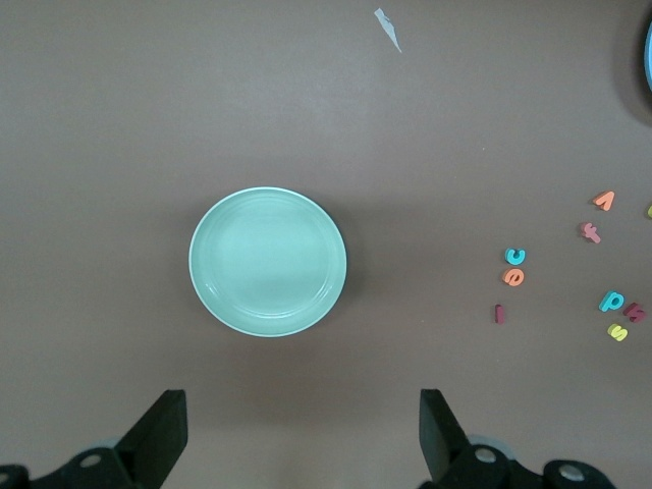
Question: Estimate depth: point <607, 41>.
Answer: Around 18.7 in.

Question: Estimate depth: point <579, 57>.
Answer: Around 18.8 in.

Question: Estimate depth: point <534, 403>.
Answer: Around 23.6 in.

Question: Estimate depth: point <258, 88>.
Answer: Around 18.4 in.

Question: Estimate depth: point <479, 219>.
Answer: Around 20.6 in.

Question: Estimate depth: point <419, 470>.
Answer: Around 24.5 in.

